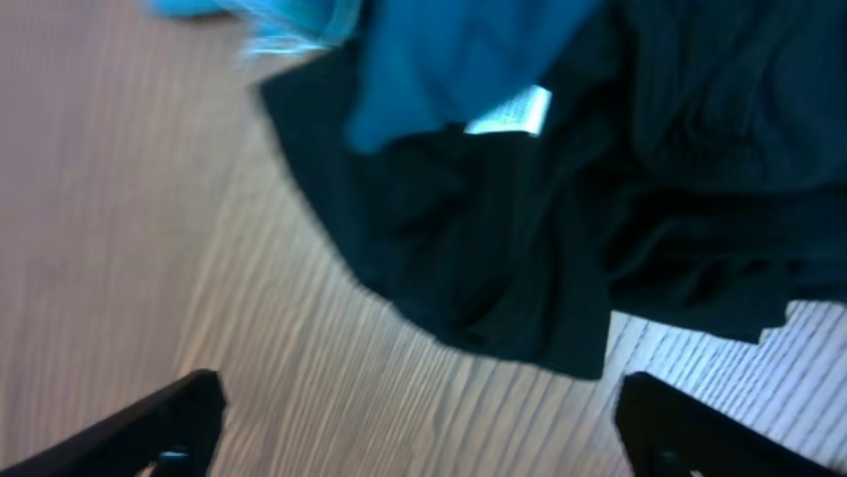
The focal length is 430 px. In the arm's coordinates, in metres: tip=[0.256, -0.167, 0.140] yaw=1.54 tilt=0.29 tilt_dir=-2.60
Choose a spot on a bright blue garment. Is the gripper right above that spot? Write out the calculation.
Bright blue garment: at (457, 52)
Spot straight below the gripper: (461, 259)
Offset right in the picture: about -0.002 m
Offset up in the picture: about 0.094 m
Picture right, in the arm's axes = (cos(yaw), sin(yaw)) = (cos(1.54), sin(1.54)) = (0.031, 1.000)
Picture up, in the arm's axes = (-sin(yaw), cos(yaw)) = (-1.000, 0.031)
Move = offset right * picture right + offset up * picture up = -0.002 * (0.031, 1.000) + 0.094 * (-1.000, 0.031) = (-0.094, 0.001) m
New position = tip + move = (0.256, -0.167) + (-0.094, 0.001) = (0.162, -0.166) m
Distance to move = sqrt((-0.094)^2 + 0.001^2) = 0.094 m
Lined up (within 0.02 m)? 0.094 >= 0.02, so no
